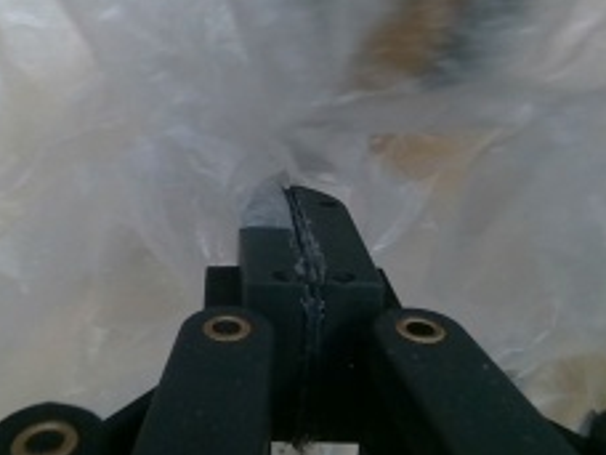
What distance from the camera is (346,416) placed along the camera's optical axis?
0.281 ft

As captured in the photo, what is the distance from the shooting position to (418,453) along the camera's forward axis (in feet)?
0.208

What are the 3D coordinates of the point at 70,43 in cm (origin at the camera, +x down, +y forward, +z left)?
(-6.3, 18.7, 7.9)

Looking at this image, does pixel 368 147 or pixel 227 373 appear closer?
pixel 227 373

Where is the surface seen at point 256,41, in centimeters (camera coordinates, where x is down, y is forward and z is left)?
(-6.2, 19.0, 1.6)

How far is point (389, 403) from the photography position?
7.2 cm

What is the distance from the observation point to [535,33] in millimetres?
196

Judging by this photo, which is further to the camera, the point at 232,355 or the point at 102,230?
the point at 102,230

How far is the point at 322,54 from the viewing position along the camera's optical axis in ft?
0.623

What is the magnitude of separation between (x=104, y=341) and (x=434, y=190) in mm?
108

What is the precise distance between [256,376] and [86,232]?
0.394 feet

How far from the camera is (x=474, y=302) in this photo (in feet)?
0.578

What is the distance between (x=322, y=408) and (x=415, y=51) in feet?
0.459

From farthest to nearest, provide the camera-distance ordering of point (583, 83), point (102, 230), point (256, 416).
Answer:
point (583, 83) > point (102, 230) > point (256, 416)

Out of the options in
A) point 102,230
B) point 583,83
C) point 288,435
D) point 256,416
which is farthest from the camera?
point 583,83

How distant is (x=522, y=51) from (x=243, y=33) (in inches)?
3.61

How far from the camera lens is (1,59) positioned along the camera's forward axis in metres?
0.182

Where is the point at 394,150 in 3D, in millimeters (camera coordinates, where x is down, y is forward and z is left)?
(-24, 185, -28)

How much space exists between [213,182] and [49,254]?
0.054 metres

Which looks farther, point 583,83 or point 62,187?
point 583,83

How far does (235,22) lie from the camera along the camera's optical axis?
19.2 centimetres

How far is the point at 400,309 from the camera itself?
83 mm
